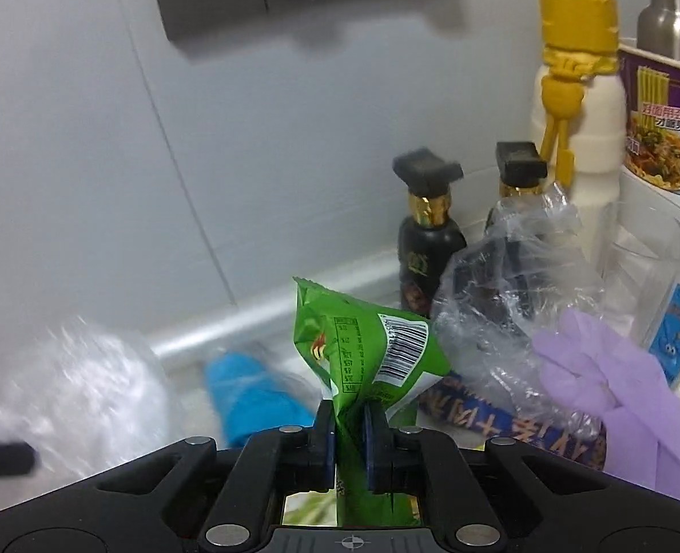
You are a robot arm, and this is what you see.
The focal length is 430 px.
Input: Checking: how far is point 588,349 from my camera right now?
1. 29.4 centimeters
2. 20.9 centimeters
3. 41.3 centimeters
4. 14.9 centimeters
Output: 2. 20.9 centimeters
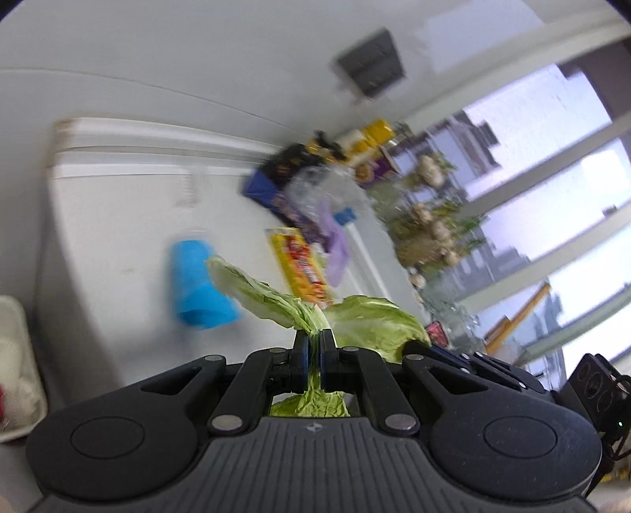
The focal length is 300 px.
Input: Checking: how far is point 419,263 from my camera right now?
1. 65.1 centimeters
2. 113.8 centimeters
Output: 1. 65.1 centimeters
